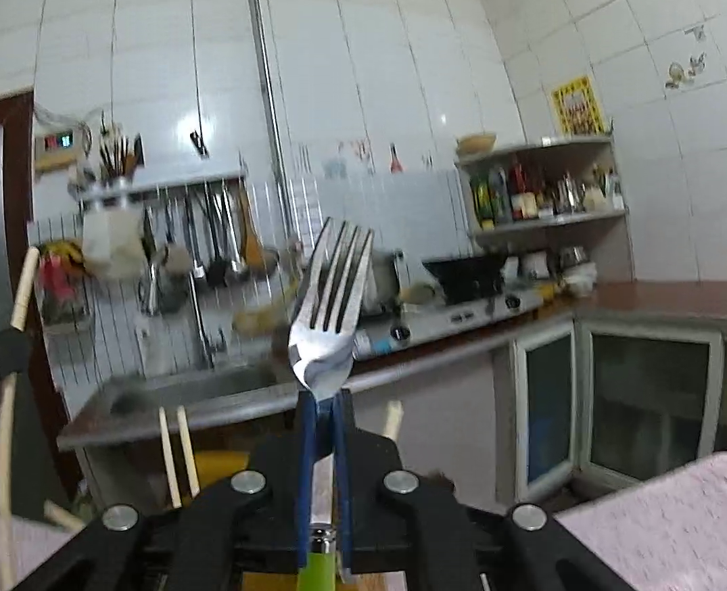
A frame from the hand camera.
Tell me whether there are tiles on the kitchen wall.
Yes, the kitchen wall is covered in white tiles.
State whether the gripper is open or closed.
Closed around an object
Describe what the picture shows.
A gripper holds up a metal fork with a green handle in a white-tiled kitchen with a sink, hanging utensils, a stove and corner shelves.
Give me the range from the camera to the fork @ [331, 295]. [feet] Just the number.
0.5
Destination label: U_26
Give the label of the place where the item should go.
The item should go to U_26.
